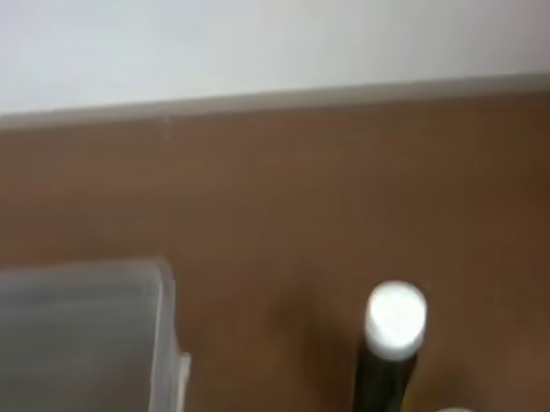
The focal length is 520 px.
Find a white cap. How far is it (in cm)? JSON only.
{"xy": [396, 308], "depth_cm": 26.5}
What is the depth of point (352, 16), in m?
0.55
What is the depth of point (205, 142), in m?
0.57
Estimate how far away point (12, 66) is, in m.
0.59
